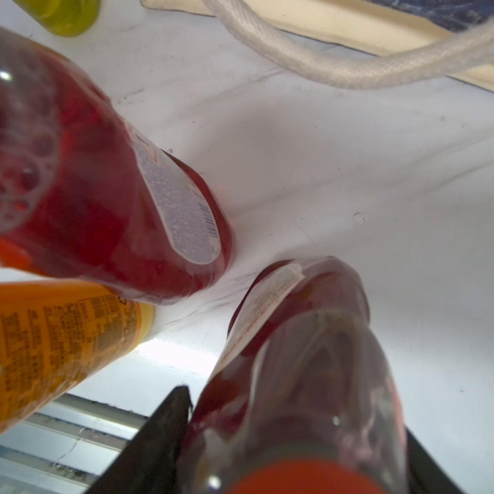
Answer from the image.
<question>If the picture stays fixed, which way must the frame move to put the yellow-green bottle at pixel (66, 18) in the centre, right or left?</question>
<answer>left</answer>
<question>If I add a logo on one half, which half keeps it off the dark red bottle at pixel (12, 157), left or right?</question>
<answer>right</answer>
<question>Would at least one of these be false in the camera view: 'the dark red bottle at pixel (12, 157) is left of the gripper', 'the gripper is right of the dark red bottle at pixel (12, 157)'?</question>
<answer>no</answer>
